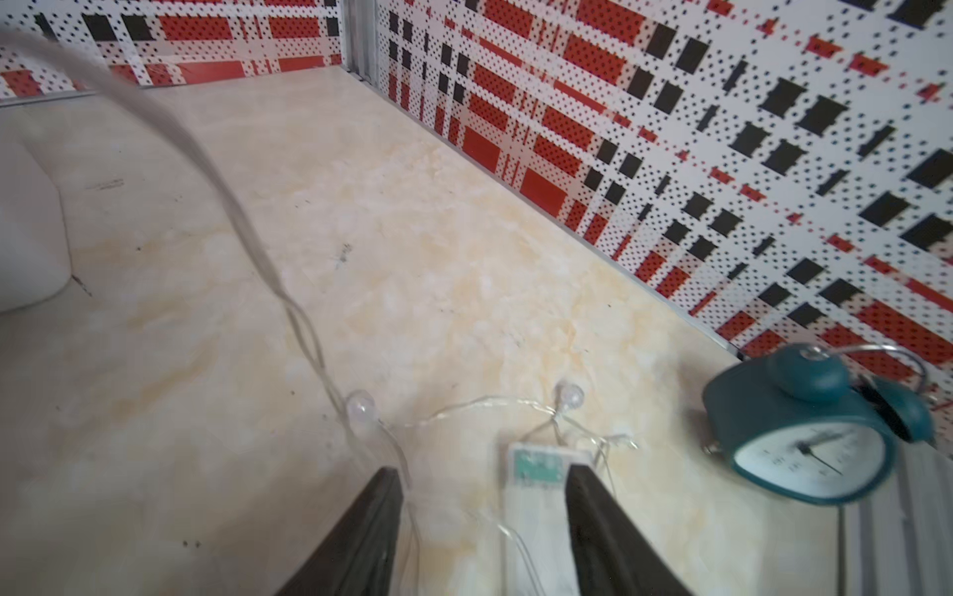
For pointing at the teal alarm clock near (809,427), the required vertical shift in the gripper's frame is down.
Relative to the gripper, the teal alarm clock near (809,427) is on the right.
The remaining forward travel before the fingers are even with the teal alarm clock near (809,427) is 8 centimeters.
